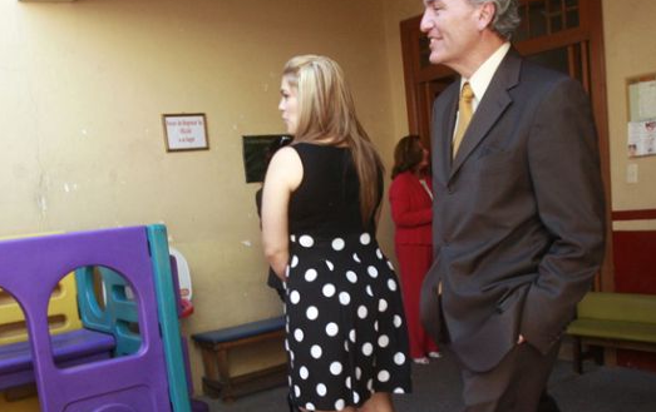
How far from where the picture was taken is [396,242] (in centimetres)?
491

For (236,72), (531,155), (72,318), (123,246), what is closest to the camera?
(531,155)

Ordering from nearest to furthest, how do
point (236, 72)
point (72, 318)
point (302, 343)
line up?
point (302, 343)
point (72, 318)
point (236, 72)

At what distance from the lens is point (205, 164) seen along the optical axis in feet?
15.0

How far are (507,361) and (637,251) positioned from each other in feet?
10.1

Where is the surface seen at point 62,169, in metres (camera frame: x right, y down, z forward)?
(-1.69, -0.23, 4.06)

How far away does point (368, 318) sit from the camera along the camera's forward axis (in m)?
2.17

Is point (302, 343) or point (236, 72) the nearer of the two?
point (302, 343)

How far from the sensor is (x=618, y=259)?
14.0ft

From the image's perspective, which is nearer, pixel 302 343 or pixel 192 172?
pixel 302 343

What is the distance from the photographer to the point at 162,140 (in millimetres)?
4424

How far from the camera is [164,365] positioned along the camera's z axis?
3058mm

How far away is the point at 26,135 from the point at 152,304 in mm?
1641

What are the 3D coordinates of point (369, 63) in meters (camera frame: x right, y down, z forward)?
(0.37, -1.26, 5.58)

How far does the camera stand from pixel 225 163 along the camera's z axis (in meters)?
4.67

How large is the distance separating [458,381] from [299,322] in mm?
2381

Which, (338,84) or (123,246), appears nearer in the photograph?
(338,84)

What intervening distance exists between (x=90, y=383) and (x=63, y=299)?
3.93 ft

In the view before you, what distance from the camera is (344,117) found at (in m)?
2.18

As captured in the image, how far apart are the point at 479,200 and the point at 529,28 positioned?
3.55 m

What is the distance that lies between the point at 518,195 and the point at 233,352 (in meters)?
3.55

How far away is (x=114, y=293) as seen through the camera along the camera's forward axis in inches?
141

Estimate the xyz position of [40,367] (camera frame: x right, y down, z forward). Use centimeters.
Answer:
(-123, 69, 275)
